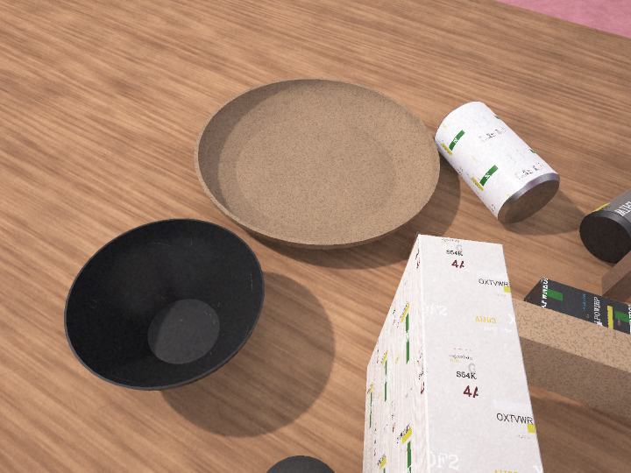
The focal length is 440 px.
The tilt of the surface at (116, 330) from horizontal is 53°.
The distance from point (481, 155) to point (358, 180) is 124mm.
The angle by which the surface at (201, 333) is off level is 0°.
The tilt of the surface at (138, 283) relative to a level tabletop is 53°.
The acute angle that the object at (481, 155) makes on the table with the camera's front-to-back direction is 27°.
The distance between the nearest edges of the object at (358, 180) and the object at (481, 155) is 4mm.
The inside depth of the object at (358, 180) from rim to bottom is 29mm.
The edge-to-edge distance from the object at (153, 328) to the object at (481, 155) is 236mm.
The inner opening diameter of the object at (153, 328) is 131mm.
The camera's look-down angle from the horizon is 53°.
